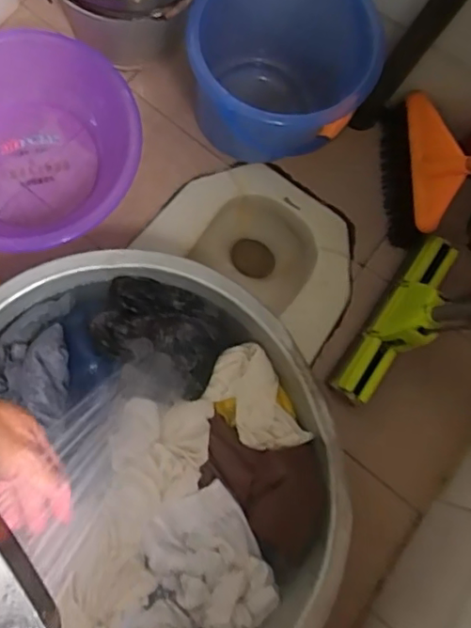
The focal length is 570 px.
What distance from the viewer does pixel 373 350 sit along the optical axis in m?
1.037

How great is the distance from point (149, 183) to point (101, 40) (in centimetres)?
32.5

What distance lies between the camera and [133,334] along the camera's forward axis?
90.6 centimetres

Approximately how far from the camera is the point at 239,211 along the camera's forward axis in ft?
4.113

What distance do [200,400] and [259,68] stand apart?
0.684m

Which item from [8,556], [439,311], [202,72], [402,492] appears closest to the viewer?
[8,556]

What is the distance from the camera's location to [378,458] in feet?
3.661

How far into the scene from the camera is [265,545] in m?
0.905

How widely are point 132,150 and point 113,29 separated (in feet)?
0.884

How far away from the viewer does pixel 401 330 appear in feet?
3.250

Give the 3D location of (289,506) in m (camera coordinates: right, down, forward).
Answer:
(0.066, 0.261, 0.884)

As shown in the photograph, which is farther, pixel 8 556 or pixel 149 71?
pixel 149 71

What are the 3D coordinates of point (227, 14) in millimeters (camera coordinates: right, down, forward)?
(-14, -574, 1018)

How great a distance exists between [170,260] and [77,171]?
1.012 ft

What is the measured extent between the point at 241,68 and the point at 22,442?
0.972 m

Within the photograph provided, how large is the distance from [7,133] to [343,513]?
894 mm

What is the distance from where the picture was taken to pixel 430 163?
41.09 inches

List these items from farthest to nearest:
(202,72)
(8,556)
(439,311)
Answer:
1. (439,311)
2. (202,72)
3. (8,556)

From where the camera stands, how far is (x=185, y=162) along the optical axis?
110.9cm

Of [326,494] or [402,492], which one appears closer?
[326,494]

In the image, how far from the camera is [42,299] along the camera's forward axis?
2.951 ft

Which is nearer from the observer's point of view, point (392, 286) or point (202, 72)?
point (202, 72)

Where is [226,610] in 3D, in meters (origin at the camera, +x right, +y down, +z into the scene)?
(-0.023, 0.399, 0.877)
